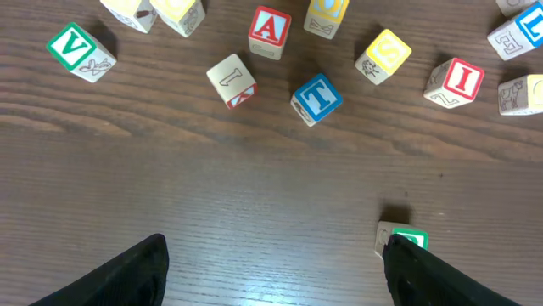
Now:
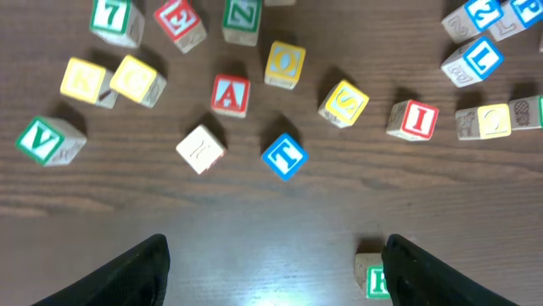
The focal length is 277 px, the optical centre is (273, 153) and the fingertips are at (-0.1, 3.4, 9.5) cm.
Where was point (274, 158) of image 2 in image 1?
[306, 97]
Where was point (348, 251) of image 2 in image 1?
[370, 216]
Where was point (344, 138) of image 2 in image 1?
[379, 96]
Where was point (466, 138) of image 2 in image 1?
[509, 112]
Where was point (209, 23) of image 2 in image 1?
out of view
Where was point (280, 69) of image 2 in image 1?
[324, 9]
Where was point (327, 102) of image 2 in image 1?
[367, 49]
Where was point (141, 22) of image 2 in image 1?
out of view
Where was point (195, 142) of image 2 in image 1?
[227, 68]
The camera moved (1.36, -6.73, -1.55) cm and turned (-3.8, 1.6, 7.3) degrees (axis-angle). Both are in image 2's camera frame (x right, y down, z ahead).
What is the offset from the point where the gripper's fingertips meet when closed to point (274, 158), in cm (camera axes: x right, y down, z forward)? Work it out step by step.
Match in image 1: (306, 97)
Lens distortion: small
Without the rotation = (306, 97) rotated by (3.8, -1.6, -7.3) degrees = (290, 74)
Disparity in y = 74 - 158 = -84 px
Pixels from centre = 74 - 153 = -79 px
Depth = (focal length * move down - pixels from centre * move ahead) / disparity = (277 * (-6.73) - (-79) * (-1.55)) / (-84) = (-1864.21 - 122.45) / (-84) = -1986.66 / (-84) = 23.7 cm
Right of the camera = (x - centre x) * depth / focal length = (274 - 273) * 23.7 / 277 = 0.1 cm
Down from the camera = (y - centre y) * depth / focal length = (158 - 153) * 23.7 / 277 = 0.4 cm
Offset = (right, down, depth) - fingertips = (0.1, 0.4, 23.7) - (-0.1, 3.4, 9.5) = (0.2, -3.0, 14.2) cm
Between the fingers? no
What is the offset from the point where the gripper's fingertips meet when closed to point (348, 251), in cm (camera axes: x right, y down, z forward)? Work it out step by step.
Match in image 1: (370, 216)
Lens distortion: small
Without the rotation = (370, 216) rotated by (3.8, -1.6, -7.3) degrees = (366, 184)
Disparity in y = 184 - 251 = -67 px
Pixels from centre = 184 - 153 = 31 px
Depth = (focal length * move down - pixels from centre * move ahead) / disparity = (277 * (-6.73) - 31 * (-1.55)) / (-67) = (-1864.21 - (-48.05)) / (-67) = -1816.16 / (-67) = 27.1 cm
Right of the camera = (x - centre x) * depth / focal length = (348 - 273) * 27.1 / 277 = 7.3 cm
Down from the camera = (y - centre y) * depth / focal length = (251 - 153) * 27.1 / 277 = 9.6 cm
Offset = (right, down, depth) - fingertips = (7.3, 9.6, 27.1) - (-0.1, 3.4, 9.5) = (7.4, 6.2, 17.6) cm
Between the fingers? no
